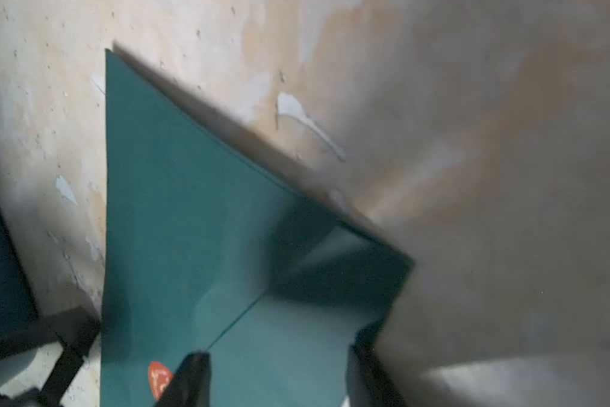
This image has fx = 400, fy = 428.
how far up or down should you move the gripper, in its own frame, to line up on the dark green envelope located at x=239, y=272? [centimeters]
1.0 centimetres up
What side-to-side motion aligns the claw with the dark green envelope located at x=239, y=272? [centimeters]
0.8 centimetres left
